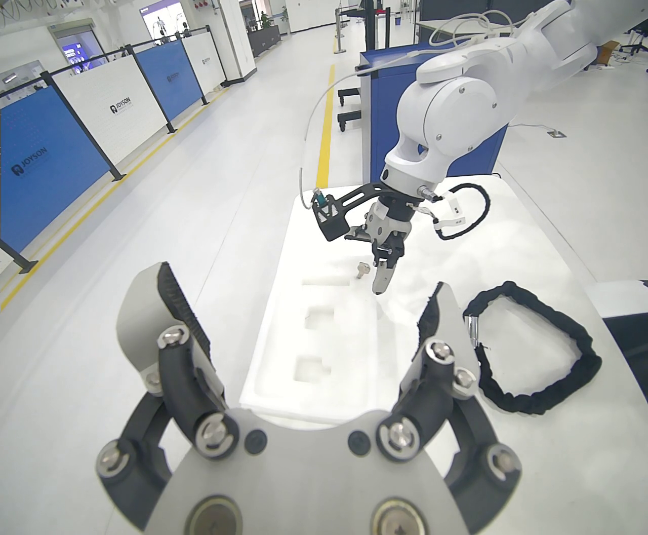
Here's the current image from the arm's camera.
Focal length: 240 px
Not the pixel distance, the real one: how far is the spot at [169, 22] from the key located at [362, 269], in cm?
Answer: It's about 689.1 cm.
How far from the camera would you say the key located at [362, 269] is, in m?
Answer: Maybe 0.474 m.
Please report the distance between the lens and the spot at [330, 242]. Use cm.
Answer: It's about 60.6 cm away.
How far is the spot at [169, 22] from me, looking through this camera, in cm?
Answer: The spot at [169, 22] sits about 433.6 cm away.
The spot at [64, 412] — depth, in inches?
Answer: Maybe 40.7 in.
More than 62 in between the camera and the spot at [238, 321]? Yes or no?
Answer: no
